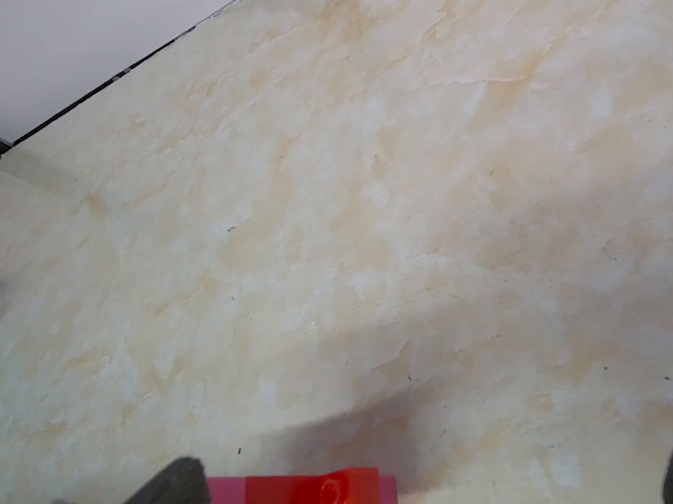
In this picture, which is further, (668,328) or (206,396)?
(206,396)

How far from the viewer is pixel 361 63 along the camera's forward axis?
38.2cm

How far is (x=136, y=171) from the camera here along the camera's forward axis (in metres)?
0.547

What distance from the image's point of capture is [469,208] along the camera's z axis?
0.272 meters

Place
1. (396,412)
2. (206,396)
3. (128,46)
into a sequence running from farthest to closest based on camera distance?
(128,46), (206,396), (396,412)

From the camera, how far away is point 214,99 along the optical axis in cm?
50.7

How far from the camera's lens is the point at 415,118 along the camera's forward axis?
1.066 ft

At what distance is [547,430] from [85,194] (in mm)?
556

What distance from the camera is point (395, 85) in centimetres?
34.8

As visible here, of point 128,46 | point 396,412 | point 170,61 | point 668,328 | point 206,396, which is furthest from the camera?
point 128,46

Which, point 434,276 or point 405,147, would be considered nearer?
point 434,276

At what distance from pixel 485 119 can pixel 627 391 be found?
6.68 inches

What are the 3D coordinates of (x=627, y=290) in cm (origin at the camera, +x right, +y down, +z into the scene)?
(13.6, 1.7, 20.2)

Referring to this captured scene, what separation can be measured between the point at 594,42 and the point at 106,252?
1.538ft

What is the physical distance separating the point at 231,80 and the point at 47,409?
0.316 metres

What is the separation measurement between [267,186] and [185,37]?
302mm

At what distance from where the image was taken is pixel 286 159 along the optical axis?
39.8 centimetres

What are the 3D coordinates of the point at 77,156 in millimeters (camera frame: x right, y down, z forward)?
(-304, -112, 652)

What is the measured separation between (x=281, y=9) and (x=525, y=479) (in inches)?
17.93

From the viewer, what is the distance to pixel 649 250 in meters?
0.200

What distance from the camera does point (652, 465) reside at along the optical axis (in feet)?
0.580

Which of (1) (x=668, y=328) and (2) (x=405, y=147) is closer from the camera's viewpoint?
(1) (x=668, y=328)

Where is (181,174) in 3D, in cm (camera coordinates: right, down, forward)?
(-14.0, -7.1, 49.0)
